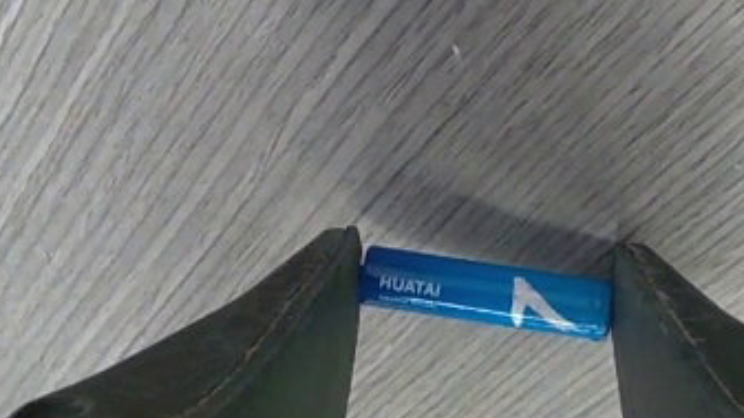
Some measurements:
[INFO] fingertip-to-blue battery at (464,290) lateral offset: 0.3 cm left
